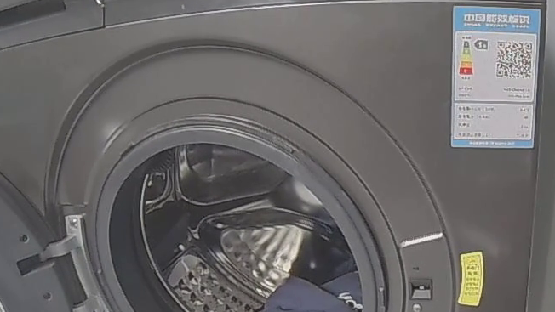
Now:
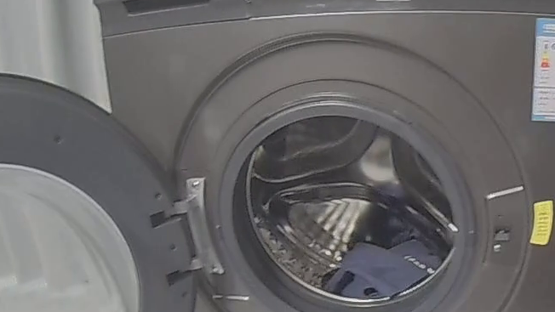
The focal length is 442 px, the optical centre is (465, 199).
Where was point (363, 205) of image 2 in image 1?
[301, 232]
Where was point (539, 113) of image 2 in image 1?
[460, 137]
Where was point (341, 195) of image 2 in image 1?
[276, 221]
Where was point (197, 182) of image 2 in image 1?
[75, 219]
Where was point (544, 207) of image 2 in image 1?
[472, 260]
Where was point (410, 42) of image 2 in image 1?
[286, 46]
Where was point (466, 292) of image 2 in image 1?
out of view
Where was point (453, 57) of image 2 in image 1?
[341, 64]
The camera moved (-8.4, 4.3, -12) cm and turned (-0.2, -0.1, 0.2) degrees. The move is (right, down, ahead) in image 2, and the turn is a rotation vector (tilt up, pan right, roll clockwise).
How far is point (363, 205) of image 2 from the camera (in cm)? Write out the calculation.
Match in image 1: (301, 232)
Lens distortion: too large to triangulate
Depth by eye ≈ 83.8 cm
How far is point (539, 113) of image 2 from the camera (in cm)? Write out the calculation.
Match in image 1: (460, 137)
Lens distortion: small
Corrected for the turn = (460, 137) rotated by (0.2, 0.1, -0.2) degrees = (461, 135)
Parallax in x = 461 − 539 = -78 px
Pixels from centre = 461 − 465 = -4 px
Depth = (focal length × move right − pixels from centre × move ahead) / parallax = (442 × (-8.4) − (-4) × (-12)) / (-78) = (-3712.8 − 48) / (-78) = -3760.8 / (-78) = 48.2 cm
